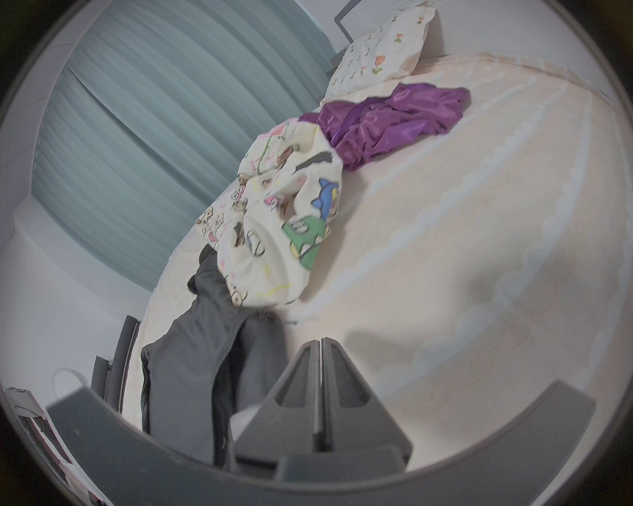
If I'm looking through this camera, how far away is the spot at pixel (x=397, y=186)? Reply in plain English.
From the viewpoint of this photo, the spot at pixel (x=397, y=186) is 6.1 inches away.
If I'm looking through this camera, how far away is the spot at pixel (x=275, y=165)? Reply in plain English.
From the viewpoint of this photo, the spot at pixel (x=275, y=165) is 9.1 inches away.
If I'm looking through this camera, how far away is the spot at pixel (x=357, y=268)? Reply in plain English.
From the viewpoint of this photo, the spot at pixel (x=357, y=268) is 5.3 inches away.
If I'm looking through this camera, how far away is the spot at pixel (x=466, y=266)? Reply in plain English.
From the viewpoint of this photo, the spot at pixel (x=466, y=266) is 3.3 inches away.
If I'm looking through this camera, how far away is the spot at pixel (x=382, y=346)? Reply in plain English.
From the viewpoint of this photo, the spot at pixel (x=382, y=346) is 3.6 inches away.
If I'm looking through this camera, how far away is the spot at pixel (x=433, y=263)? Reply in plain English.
From the viewpoint of this photo, the spot at pixel (x=433, y=263) is 3.9 inches away.
